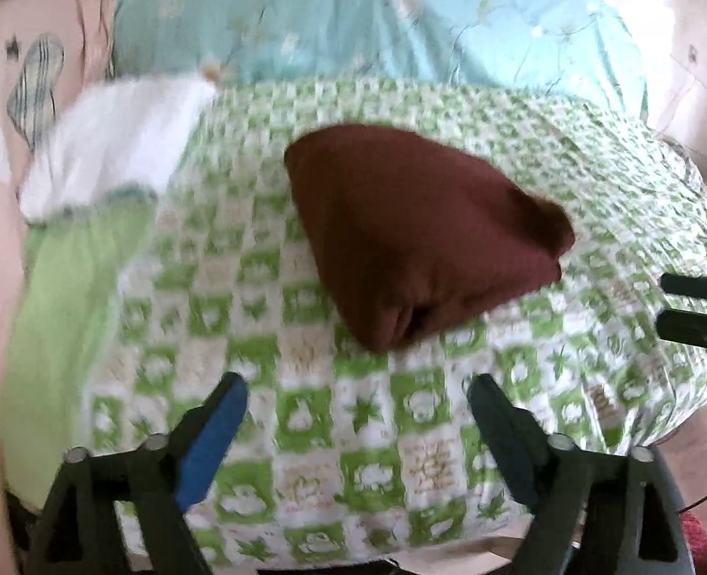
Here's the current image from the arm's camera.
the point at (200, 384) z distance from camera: 203 millimeters.
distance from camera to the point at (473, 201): 242 millimeters.
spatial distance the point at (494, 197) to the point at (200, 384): 275 millimeters.
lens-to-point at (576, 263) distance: 292 millimeters.
